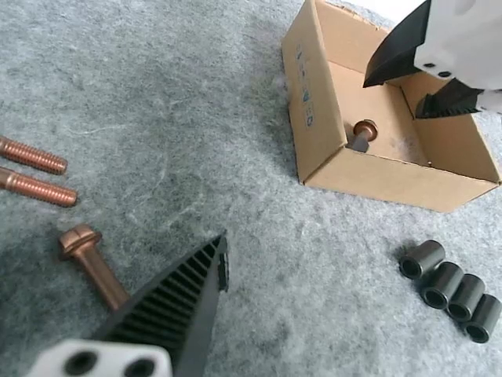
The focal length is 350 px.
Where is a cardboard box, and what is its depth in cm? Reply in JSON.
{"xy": [328, 82], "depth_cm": 24.3}
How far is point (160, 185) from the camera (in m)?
0.206
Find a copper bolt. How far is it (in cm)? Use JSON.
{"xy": [79, 241], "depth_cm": 16.0}
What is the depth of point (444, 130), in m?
0.324
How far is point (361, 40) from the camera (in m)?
0.331
